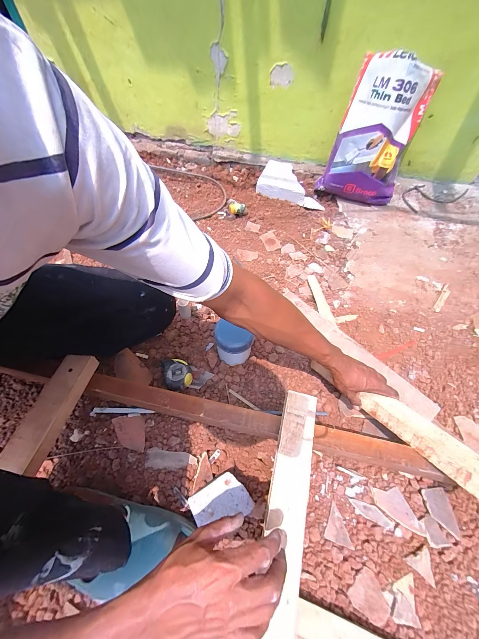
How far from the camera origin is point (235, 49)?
0.986 m

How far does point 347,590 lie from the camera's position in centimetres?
42.3

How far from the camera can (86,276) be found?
1.422 feet

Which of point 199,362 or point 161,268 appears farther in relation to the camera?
point 199,362

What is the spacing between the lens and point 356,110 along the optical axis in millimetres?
906

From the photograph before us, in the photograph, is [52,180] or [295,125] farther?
[295,125]

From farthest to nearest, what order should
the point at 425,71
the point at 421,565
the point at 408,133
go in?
the point at 408,133, the point at 425,71, the point at 421,565

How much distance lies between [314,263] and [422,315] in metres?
0.378

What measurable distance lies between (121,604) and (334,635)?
354 millimetres

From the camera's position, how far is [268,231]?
3.313 ft

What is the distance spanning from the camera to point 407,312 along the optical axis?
765mm

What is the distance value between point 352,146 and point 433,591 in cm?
126.8

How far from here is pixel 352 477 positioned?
0.508 m

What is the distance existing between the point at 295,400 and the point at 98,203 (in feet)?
1.392

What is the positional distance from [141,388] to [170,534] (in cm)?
24.7

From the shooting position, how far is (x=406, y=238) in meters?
0.968

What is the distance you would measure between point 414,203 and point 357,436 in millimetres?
1168

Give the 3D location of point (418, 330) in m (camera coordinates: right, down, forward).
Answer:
(0.525, 0.030, 0.725)

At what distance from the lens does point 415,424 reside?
1.498 feet

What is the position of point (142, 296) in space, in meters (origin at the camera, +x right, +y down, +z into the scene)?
(-0.189, -0.045, 0.465)

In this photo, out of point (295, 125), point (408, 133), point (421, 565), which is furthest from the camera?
point (295, 125)

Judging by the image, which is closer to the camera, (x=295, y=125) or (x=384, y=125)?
(x=384, y=125)

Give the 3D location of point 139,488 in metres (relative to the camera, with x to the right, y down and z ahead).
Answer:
(-0.198, 0.332, 0.481)
